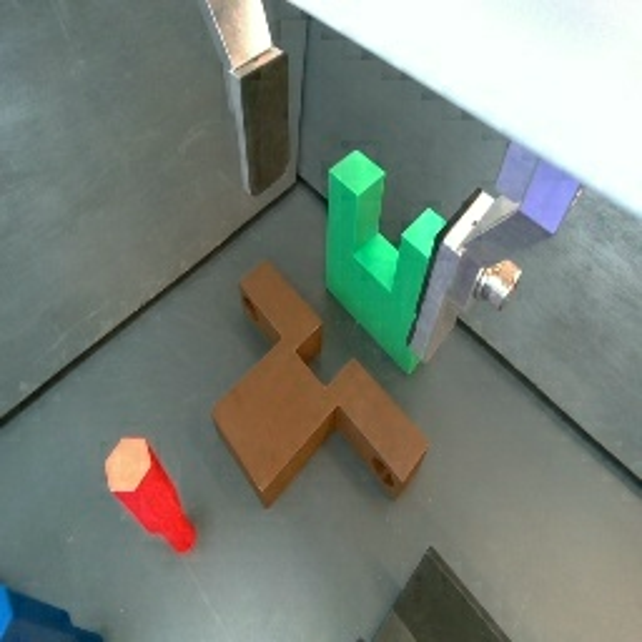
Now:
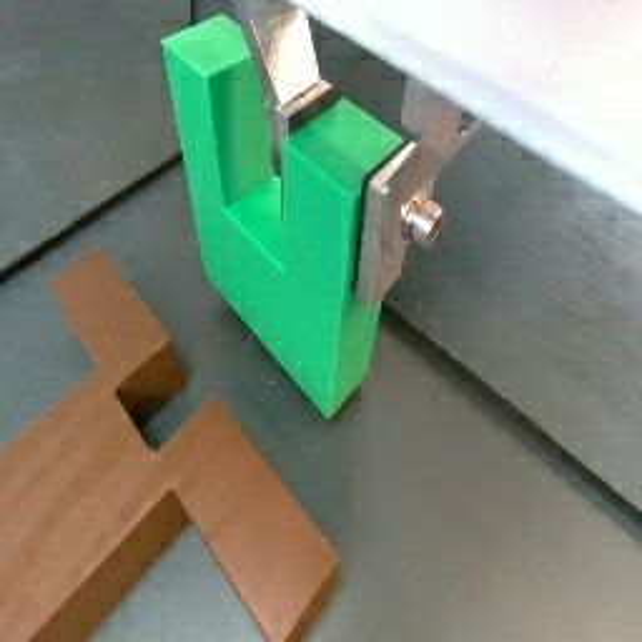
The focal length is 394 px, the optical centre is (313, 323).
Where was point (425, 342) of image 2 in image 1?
[469, 332]
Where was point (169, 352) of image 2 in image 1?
[319, 330]
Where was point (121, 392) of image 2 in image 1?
[299, 352]
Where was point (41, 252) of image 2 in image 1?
[209, 254]
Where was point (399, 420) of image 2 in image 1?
[454, 379]
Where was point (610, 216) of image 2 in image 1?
[587, 267]
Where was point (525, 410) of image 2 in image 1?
[530, 377]
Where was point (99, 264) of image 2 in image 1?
[268, 271]
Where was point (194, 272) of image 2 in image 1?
[315, 275]
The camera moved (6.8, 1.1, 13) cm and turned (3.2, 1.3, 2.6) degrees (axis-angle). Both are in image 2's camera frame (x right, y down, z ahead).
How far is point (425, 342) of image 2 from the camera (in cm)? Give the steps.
Match in image 1: (469, 332)
Lens distortion: small
Corrected for the turn = (469, 332) rotated by (-3.2, -1.3, -2.6) degrees = (460, 347)
Shift in x = 460 - 425 = 35 px
Pixels from centre = 460 - 313 = 147 px
Depth = (focal length × move right - pixels from centre × move ahead) / shift = (394 × 6.8 - 147 × 13) / 35 = (2679.2 - 1911) / 35 = 768.2 / 35 = 21.9 cm
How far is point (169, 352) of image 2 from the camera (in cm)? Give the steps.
Match in image 1: (319, 330)
Lens distortion: small, but non-square pixels can throw off triangulation
Depth ≈ 18.9 cm
